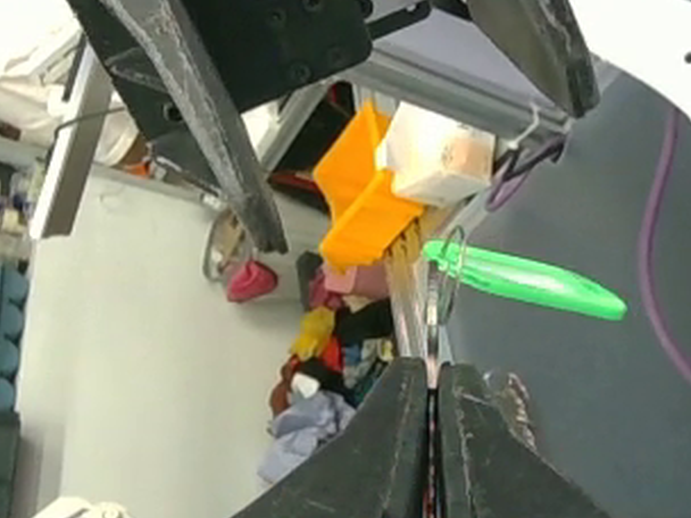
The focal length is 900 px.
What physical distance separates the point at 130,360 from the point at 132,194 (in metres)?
0.635

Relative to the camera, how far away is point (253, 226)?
6.26 inches

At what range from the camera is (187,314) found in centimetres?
281.0

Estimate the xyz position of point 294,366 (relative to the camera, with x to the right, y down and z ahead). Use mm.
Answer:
(-146, 318, 2677)

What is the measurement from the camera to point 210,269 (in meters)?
2.947

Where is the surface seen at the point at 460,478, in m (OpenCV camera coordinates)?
(0.012, 0.023, 0.093)

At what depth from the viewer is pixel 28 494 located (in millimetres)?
2275

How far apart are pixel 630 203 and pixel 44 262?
229.1cm

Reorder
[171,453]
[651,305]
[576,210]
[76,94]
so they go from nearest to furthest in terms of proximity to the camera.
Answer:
[651,305] < [576,210] < [76,94] < [171,453]

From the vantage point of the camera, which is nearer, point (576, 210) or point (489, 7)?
point (489, 7)

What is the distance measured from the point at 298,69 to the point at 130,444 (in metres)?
2.380

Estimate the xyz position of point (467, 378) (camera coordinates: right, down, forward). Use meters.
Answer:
(0.018, 0.017, 0.130)

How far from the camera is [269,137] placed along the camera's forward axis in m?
1.440

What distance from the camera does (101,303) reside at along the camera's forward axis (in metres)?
2.705

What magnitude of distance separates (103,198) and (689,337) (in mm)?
2552

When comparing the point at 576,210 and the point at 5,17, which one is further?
the point at 5,17

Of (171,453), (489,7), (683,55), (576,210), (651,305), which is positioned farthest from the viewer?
(171,453)

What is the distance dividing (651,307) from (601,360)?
0.210 feet

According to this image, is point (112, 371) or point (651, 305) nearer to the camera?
point (651, 305)

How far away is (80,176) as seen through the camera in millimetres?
917

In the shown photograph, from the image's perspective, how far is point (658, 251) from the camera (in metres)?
0.670

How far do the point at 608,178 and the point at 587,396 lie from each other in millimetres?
185

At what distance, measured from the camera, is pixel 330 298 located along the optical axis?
9.135 ft
